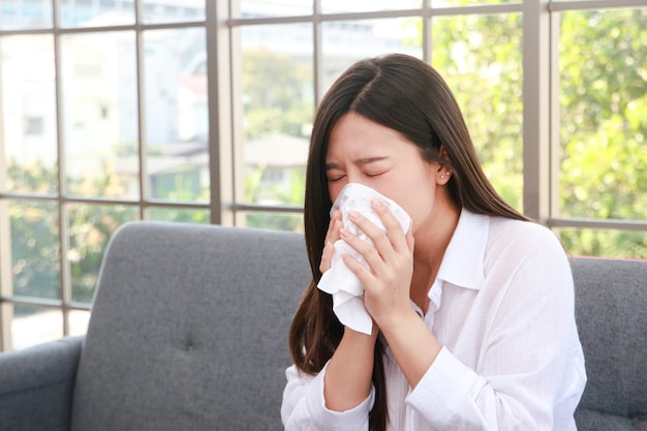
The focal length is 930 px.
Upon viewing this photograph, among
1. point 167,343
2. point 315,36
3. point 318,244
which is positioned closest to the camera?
point 318,244

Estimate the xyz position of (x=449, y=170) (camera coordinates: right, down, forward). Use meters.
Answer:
(0.20, -0.07, 1.48)

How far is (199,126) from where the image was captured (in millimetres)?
3674

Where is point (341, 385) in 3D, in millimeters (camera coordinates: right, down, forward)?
(29, 275, 1514)

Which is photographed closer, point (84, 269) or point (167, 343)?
point (167, 343)

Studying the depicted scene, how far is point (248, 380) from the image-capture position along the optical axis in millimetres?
2139

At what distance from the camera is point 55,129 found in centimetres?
353

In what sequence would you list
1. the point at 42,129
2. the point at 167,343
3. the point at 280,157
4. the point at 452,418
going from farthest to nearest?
the point at 280,157 > the point at 42,129 > the point at 167,343 > the point at 452,418

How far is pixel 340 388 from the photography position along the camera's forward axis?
4.97 feet

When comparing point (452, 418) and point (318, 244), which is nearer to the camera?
point (452, 418)

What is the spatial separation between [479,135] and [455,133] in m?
4.23

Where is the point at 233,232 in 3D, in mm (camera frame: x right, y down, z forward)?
(-226, 41, 2328)

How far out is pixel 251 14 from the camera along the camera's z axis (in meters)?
3.39

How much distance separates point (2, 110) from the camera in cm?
366

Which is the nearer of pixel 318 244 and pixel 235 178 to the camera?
pixel 318 244

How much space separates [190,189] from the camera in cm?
438

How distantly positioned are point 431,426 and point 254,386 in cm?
81

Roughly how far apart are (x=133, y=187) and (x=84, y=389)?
70.6 inches

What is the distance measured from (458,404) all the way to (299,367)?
0.41 metres

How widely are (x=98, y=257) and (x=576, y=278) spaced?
2.91 meters

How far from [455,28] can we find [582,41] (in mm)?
760

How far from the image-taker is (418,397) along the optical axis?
1.35 meters

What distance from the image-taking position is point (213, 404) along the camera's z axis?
217 cm
